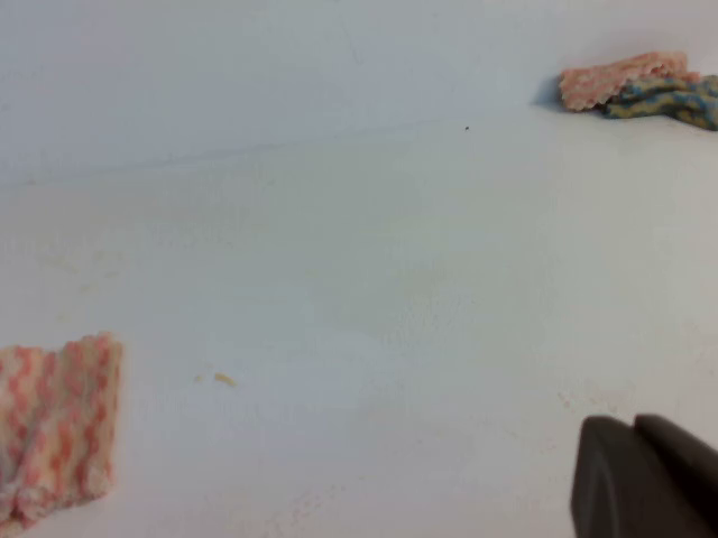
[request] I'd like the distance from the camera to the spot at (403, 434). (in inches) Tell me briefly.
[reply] Relative to the camera, the spot at (403, 434) sits at a depth of 11.5 in.
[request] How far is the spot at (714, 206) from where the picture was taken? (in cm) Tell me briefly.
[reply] From where the picture was taken, the spot at (714, 206) is about 42.8 cm away.
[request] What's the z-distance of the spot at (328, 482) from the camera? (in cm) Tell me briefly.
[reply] The camera sees the spot at (328, 482) at a depth of 27.2 cm.
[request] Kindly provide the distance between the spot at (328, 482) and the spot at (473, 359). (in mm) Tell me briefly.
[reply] The real-world distance between the spot at (328, 482) and the spot at (473, 359) is approximately 97 mm.
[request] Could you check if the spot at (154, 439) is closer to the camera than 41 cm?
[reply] Yes.
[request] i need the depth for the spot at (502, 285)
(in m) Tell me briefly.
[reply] The depth of the spot at (502, 285) is 0.373 m.
